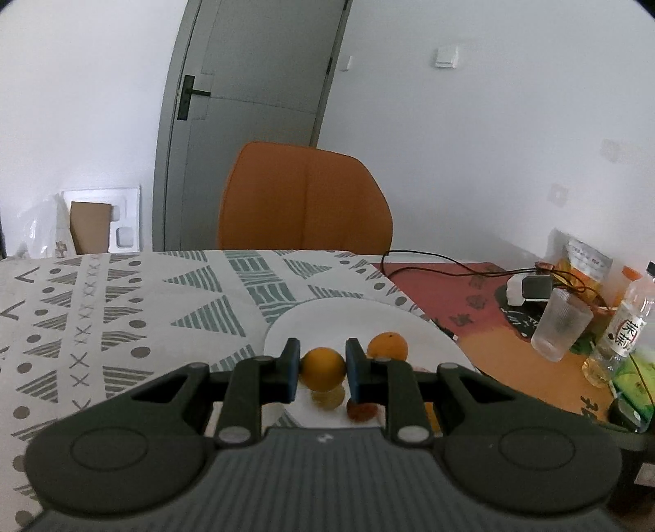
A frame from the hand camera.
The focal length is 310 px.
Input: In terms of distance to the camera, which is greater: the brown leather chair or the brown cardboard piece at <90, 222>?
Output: the brown cardboard piece
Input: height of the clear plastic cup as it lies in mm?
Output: 90 millimeters
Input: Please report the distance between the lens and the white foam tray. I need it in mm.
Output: 1360 millimeters
